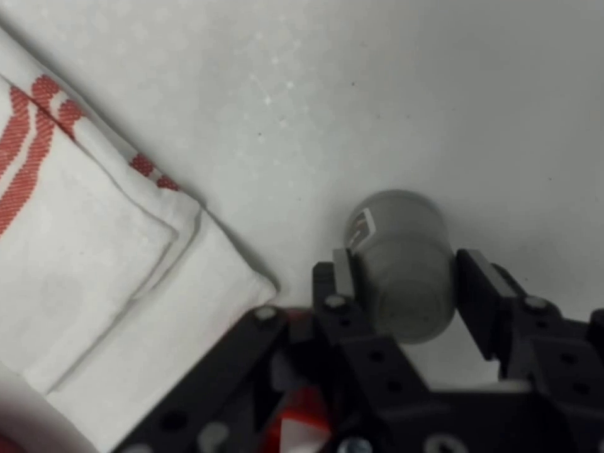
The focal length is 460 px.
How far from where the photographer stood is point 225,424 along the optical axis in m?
0.090

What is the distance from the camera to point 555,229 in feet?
0.655

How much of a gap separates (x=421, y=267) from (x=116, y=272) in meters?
0.145

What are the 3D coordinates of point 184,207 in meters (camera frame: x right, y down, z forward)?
(-0.052, -0.008, 0.205)

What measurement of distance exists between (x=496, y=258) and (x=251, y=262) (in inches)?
4.47

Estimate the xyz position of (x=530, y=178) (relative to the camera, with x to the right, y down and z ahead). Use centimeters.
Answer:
(9.8, -2.0, 19.5)

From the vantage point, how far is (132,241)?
8.21 inches

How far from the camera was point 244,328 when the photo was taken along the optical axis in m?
0.115

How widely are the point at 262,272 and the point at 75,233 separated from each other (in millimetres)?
88

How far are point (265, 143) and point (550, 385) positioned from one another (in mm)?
149

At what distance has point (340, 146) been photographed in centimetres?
20.0

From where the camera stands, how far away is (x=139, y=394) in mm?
242

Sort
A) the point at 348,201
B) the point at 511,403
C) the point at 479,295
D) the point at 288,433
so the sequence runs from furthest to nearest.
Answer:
the point at 348,201
the point at 288,433
the point at 479,295
the point at 511,403

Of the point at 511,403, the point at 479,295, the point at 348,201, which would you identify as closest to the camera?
the point at 511,403

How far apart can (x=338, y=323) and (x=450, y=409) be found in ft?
0.134

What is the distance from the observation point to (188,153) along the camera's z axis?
210 mm

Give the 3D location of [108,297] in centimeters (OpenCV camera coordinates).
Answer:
(-9.2, 3.4, 22.4)

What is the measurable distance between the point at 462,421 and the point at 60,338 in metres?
0.215

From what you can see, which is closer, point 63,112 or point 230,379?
point 230,379

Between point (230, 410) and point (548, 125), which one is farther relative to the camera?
point (548, 125)

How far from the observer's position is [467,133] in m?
0.192

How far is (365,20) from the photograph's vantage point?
7.24 inches

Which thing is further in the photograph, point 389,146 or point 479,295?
point 389,146
